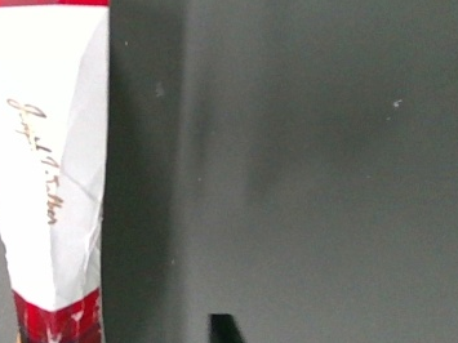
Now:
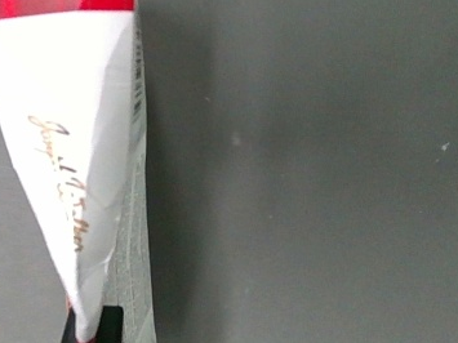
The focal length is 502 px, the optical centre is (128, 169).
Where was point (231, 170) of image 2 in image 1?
[158, 128]
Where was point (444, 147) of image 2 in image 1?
[396, 107]
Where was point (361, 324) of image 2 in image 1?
[302, 300]
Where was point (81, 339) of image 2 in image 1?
on the gripper
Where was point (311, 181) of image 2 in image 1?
[248, 141]
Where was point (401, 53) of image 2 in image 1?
out of view
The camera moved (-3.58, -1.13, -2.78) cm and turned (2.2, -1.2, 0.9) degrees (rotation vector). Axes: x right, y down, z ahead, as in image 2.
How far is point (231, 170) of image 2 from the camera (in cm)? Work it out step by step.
Same point in image 1: (158, 128)
Lens distortion: small
Corrected for the turn = (158, 128) rotated by (-2.2, 1.2, -0.9) degrees = (168, 147)
Parallax in x = 168 − 231 = -63 px
Pixels from centre = 168 − 128 = 40 px
Depth = (focal length × move right − pixels from centre × move ahead) ÷ parallax = (502 × (-3.58) − 40 × (-2.78)) ÷ (-63) = (-1797.16 − (-111.2)) ÷ (-63) = -1685.96 ÷ (-63) = 26.8 cm
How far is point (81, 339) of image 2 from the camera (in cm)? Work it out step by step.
Same point in image 1: it moves with the camera, so can't triangulate
Depth by eye ≈ 12.8 cm
